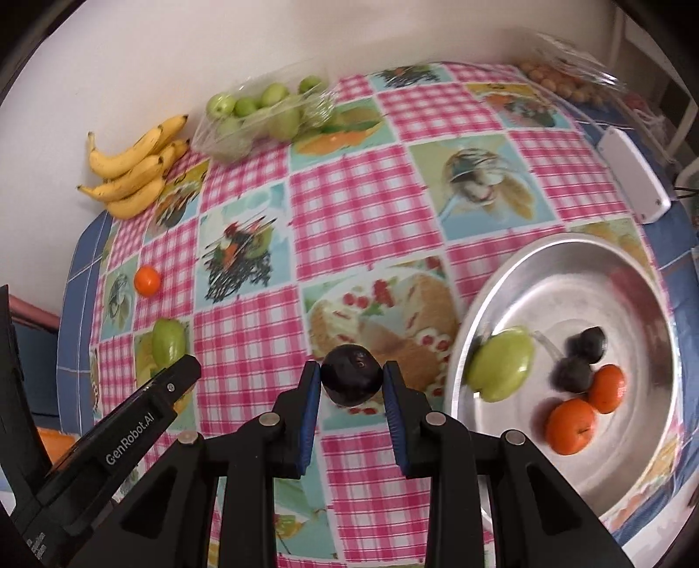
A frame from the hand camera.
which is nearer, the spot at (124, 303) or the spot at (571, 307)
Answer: spot at (571, 307)
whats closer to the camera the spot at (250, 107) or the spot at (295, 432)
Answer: spot at (295, 432)
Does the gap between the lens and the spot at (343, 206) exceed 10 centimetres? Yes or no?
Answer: yes
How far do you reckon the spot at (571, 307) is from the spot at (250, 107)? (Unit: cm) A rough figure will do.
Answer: 44
